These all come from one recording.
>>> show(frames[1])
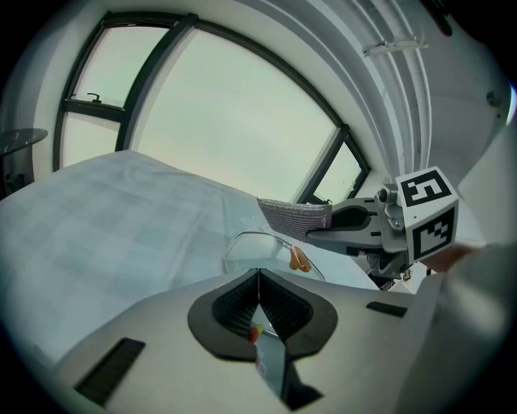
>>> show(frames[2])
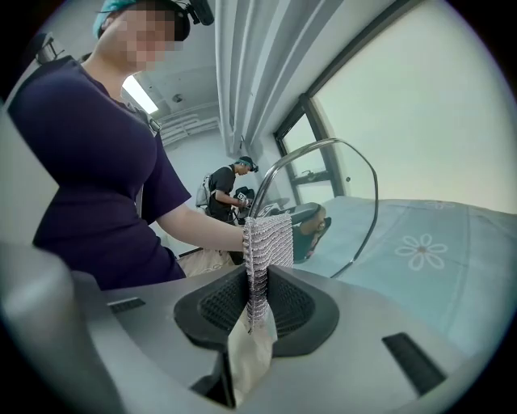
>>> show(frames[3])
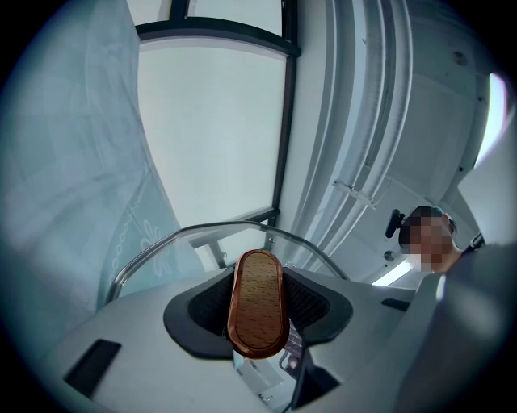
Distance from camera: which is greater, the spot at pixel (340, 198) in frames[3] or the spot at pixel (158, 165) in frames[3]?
The spot at pixel (340, 198) in frames[3], it's more distant.

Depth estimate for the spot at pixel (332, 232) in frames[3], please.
It's about 1219 mm away.

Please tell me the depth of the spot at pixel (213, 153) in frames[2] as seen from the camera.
Roughly 2716 mm.

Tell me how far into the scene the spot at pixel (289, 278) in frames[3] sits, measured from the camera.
Close to 85 mm.

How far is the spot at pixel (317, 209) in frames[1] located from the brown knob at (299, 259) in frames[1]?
Approximately 143 mm.

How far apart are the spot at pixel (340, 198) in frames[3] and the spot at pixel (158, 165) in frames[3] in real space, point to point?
I'd say 1509 mm.

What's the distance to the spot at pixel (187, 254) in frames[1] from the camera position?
Depth: 200 mm.

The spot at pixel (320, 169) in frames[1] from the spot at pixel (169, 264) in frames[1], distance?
Looks like 1350 mm.

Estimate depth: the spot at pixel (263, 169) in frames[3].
It's 1188 mm away.

